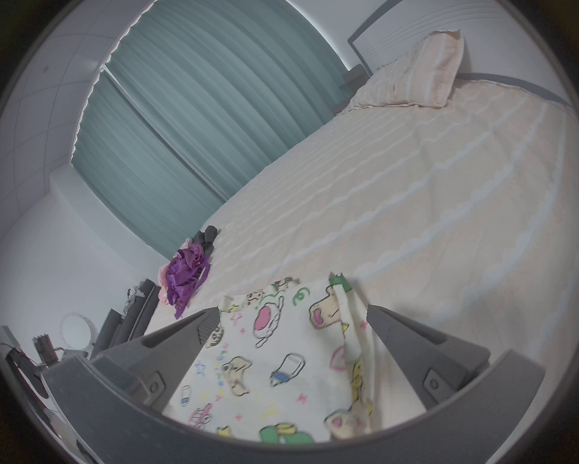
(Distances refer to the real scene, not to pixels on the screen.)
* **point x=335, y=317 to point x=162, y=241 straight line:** 257.6cm
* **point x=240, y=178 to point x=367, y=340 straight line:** 163.7cm
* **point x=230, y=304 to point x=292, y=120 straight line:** 148.7cm
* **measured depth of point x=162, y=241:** 187.9cm
